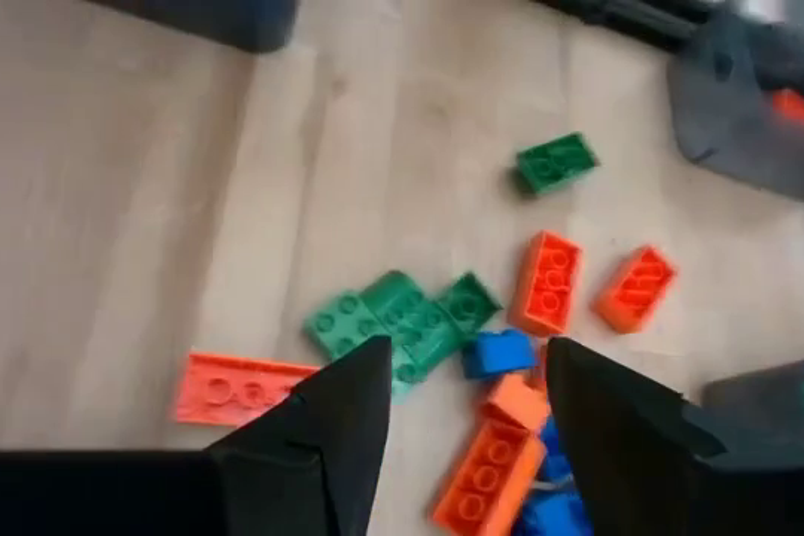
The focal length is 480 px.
> To crop the small blue block located at (499, 353) out of the photo while keeping the orange block located at (484, 474), which edge should you trim from: bottom or top?
top
> Scanning this photo from bottom to top, which of the orange block located at (484, 474) or the small blue block located at (499, 353) do you reach last?
the small blue block
